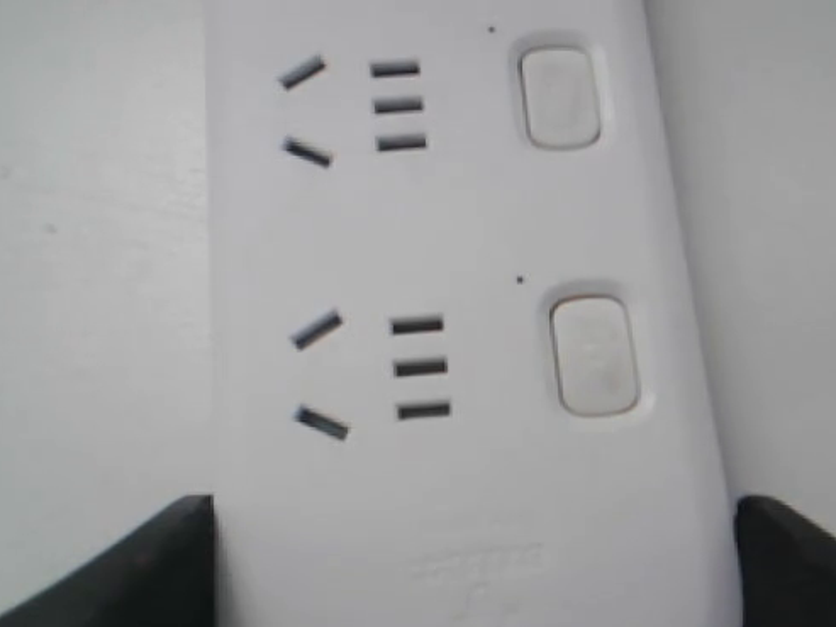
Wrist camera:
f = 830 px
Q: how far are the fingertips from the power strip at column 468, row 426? 2.7 cm
